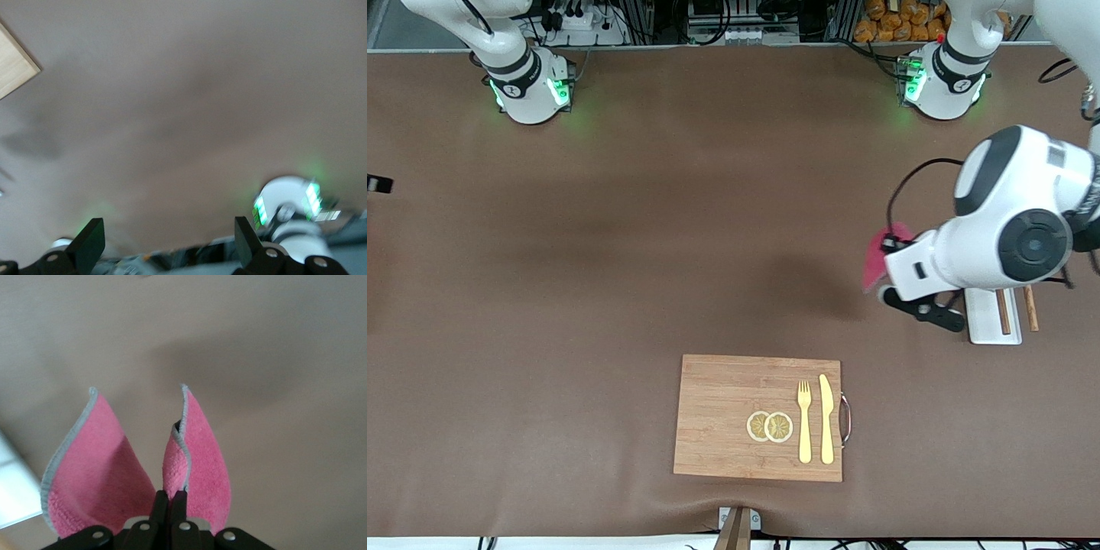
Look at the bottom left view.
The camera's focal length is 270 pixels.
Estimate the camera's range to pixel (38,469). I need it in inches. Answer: It's roughly 16.8 in from the lens.
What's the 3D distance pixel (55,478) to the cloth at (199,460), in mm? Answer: approx 93 mm
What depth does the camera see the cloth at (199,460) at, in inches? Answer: About 7.5 in.
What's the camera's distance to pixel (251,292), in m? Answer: Roughly 0.362 m from the viewpoint.
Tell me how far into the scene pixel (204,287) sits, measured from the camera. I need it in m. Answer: 0.351 m from the camera.
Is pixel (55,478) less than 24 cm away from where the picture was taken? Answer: Yes.
